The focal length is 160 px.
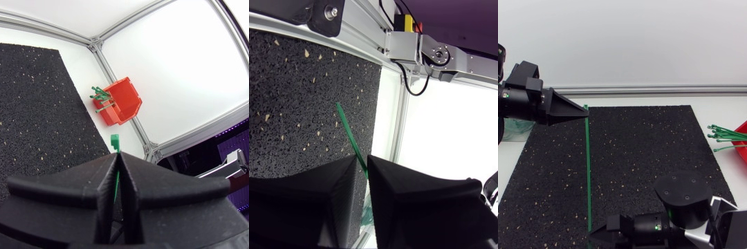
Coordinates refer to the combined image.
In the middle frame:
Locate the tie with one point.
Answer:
(347, 124)

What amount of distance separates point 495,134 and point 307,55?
2.673 feet

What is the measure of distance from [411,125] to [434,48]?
1.684 ft

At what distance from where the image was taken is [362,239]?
0.558m

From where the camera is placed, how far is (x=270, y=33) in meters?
0.086

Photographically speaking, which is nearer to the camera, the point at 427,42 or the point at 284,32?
the point at 284,32

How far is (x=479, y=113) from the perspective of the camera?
2.010 ft

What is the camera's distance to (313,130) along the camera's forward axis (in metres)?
0.168

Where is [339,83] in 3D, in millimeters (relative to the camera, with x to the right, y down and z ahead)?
(-44, -53, 199)

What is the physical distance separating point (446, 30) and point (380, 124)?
8.924 feet

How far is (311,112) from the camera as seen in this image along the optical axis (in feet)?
0.521

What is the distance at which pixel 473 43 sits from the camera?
210.2 centimetres

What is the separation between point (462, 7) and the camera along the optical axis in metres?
1.546

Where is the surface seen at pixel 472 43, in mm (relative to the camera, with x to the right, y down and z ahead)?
(1792, -1401, 2107)

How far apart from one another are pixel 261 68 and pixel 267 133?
0.053 metres

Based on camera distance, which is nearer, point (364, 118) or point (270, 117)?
point (270, 117)

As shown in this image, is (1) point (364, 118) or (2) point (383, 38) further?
(1) point (364, 118)

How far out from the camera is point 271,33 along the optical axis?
0.087 meters
